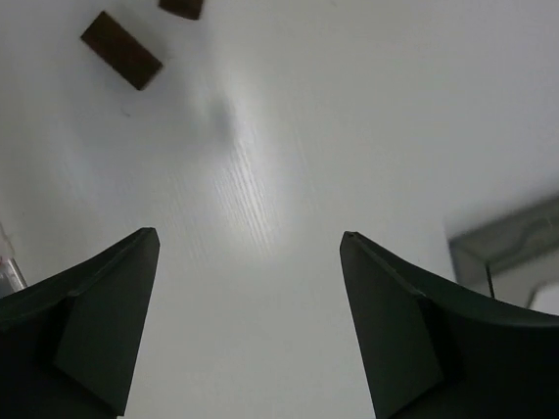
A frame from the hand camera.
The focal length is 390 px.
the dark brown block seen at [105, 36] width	2.9 cm.
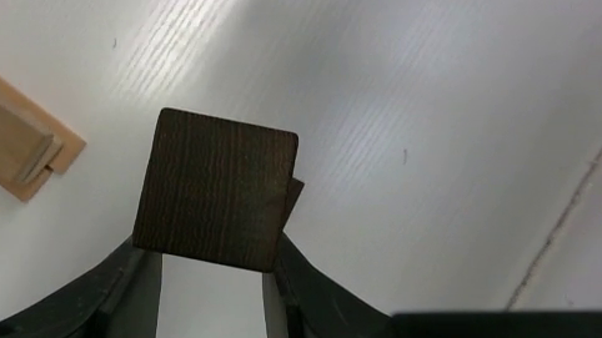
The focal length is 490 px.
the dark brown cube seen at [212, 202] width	3.2 cm.
